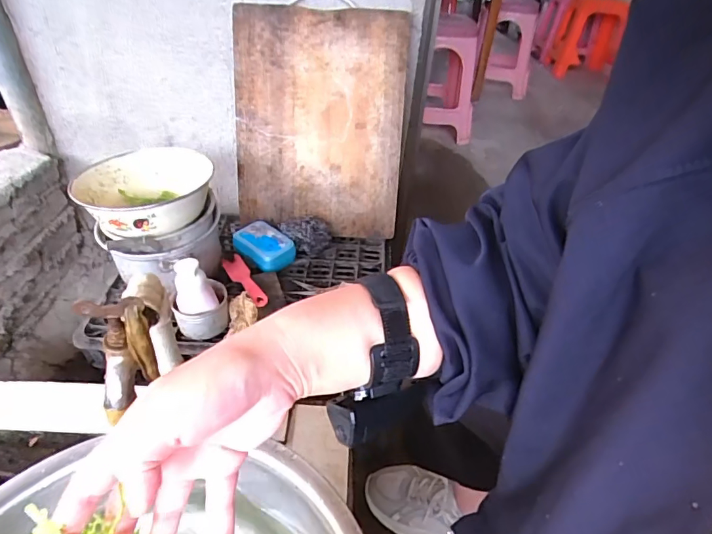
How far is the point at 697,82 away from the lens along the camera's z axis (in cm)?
17.4

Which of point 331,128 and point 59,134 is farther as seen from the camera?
point 59,134

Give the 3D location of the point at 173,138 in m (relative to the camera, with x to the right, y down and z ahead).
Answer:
(-0.388, -0.273, 0.951)

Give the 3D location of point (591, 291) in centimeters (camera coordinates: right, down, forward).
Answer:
(11.0, 1.1, 21.2)

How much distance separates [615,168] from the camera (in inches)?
7.74

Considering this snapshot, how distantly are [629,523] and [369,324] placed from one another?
0.517ft

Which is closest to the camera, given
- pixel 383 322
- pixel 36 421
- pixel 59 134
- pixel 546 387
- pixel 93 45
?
pixel 546 387

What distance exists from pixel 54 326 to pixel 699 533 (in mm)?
1102

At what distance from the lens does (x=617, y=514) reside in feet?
0.663

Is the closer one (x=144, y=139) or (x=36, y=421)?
(x=36, y=421)

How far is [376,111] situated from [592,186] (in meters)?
0.663

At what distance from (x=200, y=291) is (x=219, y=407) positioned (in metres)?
0.460

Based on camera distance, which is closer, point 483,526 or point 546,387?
point 546,387

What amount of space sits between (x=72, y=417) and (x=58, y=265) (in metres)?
0.514

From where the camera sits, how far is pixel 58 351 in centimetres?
89.9

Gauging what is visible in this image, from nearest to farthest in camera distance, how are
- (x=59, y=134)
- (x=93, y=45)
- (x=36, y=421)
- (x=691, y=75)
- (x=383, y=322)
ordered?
1. (x=691, y=75)
2. (x=383, y=322)
3. (x=36, y=421)
4. (x=93, y=45)
5. (x=59, y=134)

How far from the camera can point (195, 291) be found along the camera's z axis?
0.658 meters

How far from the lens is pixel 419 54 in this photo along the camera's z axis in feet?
2.736

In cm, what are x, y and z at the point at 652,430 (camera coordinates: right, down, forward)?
(12.3, 6.8, 18.9)

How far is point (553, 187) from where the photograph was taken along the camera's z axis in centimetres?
25.0

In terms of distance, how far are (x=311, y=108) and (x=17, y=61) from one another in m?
0.540

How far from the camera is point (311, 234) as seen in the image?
33.08 inches

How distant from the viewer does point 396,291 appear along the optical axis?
0.295 m
